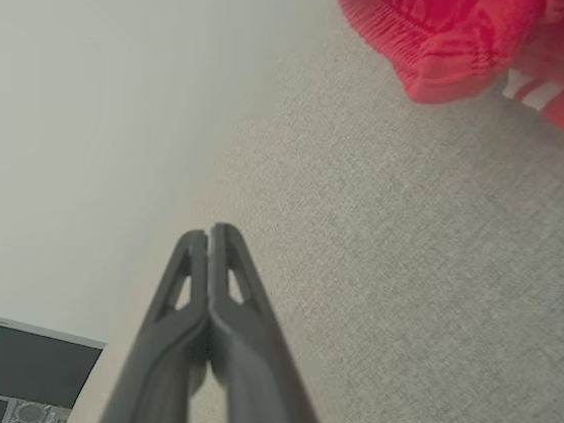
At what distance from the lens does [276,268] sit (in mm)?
291

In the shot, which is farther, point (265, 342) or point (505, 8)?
point (505, 8)

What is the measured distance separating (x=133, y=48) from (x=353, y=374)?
64.4 cm

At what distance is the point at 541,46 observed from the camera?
15.8 centimetres

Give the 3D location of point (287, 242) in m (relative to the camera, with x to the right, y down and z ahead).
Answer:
(0.002, 0.018, 0.291)

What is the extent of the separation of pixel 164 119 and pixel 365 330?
64.4 cm

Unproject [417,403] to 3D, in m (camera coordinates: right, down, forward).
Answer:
(0.048, 0.070, 0.193)

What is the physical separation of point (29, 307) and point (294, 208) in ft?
2.667

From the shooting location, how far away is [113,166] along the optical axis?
0.809 metres

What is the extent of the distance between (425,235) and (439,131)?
0.045 m

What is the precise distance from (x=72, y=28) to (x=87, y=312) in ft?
1.821

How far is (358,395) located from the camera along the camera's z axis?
215 millimetres

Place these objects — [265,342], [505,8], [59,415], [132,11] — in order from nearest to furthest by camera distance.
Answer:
[265,342], [505,8], [132,11], [59,415]

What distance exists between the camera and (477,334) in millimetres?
180

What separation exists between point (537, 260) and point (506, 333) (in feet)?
0.083

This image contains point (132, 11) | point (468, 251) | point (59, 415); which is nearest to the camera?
point (468, 251)

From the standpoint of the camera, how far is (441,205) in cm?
20.7

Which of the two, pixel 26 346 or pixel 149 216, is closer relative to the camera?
pixel 149 216

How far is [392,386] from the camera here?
0.203 meters

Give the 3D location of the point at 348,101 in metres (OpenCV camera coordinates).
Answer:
(0.035, -0.060, 0.280)

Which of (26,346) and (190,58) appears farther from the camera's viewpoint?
(26,346)

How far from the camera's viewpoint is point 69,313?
947 mm

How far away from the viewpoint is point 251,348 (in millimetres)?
76
